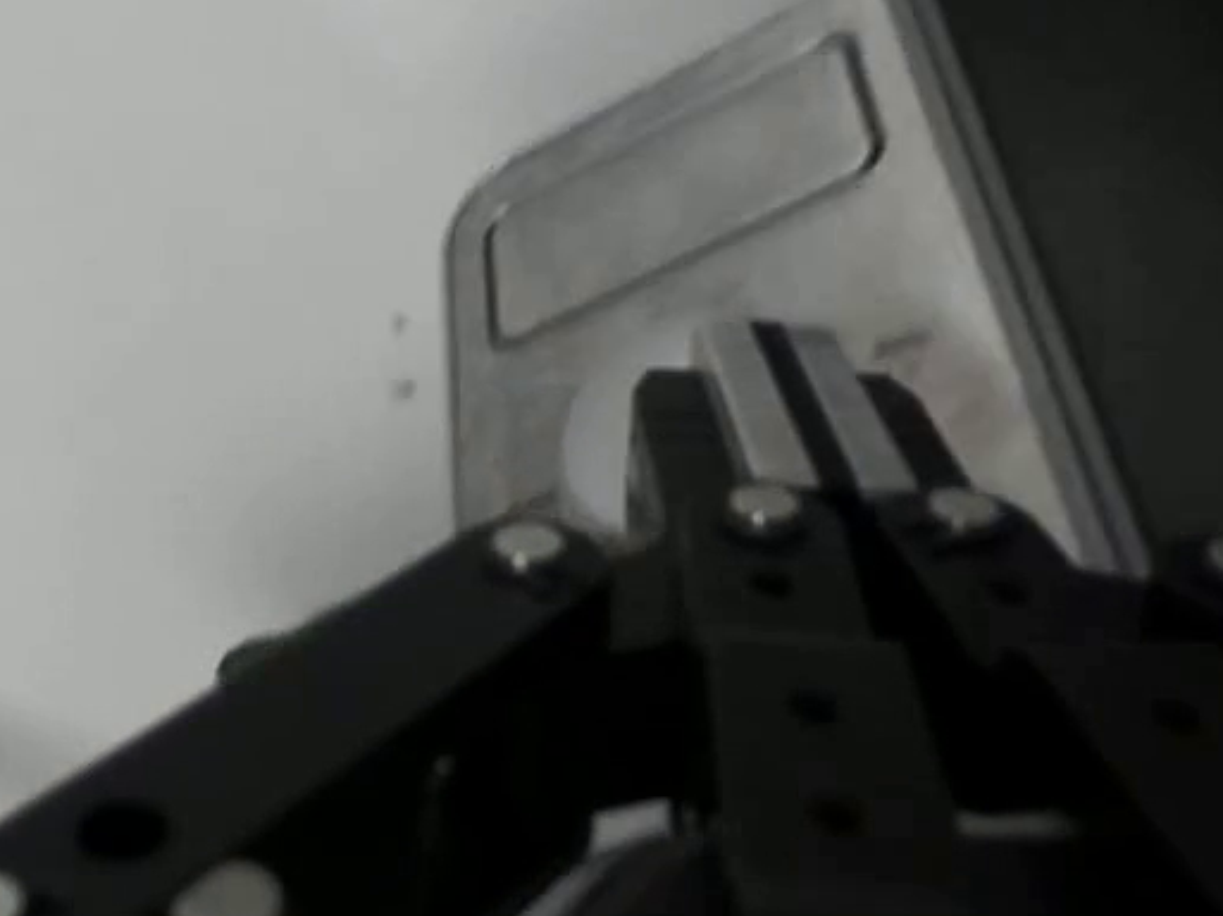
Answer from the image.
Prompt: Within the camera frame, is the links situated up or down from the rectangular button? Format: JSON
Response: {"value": "down"}

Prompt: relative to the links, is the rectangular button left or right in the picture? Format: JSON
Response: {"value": "right"}

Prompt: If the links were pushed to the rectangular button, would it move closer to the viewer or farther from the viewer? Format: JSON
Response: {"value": "farther"}

